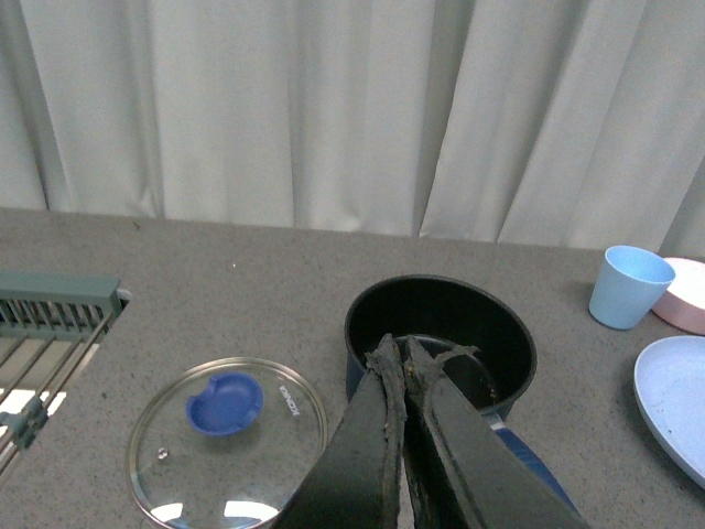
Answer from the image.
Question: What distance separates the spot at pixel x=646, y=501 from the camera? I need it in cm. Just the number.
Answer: 36.8

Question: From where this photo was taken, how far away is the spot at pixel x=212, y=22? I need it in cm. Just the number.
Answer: 53.2

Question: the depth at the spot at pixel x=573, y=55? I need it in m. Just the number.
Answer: 0.526

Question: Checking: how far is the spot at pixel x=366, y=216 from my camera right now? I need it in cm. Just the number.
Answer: 68.3

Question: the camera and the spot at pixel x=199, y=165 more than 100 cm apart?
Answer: no

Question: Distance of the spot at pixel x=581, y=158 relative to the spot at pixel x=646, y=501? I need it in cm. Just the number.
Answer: 43.1

